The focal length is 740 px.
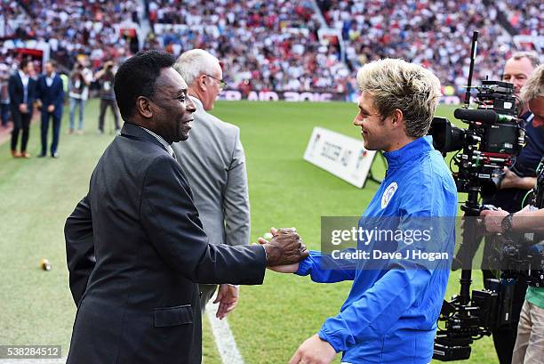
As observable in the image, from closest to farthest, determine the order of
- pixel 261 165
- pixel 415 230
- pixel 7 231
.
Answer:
pixel 415 230 → pixel 7 231 → pixel 261 165

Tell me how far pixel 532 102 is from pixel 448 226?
1.73m

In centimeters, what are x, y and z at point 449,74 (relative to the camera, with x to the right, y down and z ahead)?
(1099, -667, 4575)

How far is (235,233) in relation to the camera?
471 centimetres

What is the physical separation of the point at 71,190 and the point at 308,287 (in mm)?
6941

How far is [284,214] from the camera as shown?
11.8 meters

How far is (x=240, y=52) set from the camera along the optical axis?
4338cm

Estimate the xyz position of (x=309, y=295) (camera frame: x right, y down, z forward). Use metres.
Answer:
(0.40, 1.19, 7.77)

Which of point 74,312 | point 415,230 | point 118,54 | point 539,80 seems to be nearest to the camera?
point 415,230

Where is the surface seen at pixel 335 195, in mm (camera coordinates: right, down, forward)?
(1180, 248, 13703)

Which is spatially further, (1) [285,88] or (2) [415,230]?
(1) [285,88]

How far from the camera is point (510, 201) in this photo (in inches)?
228

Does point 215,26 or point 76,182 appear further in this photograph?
point 215,26

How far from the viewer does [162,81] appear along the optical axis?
309 centimetres

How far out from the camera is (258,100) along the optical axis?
39.2 metres

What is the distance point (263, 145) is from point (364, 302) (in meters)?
18.2

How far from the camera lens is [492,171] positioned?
197 inches

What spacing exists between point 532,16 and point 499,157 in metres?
50.8

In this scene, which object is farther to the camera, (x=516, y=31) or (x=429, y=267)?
(x=516, y=31)

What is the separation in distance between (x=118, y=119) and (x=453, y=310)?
67.9ft

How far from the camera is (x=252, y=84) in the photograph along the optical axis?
129 feet

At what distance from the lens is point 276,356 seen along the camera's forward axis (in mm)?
5969

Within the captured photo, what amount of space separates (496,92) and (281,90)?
117ft
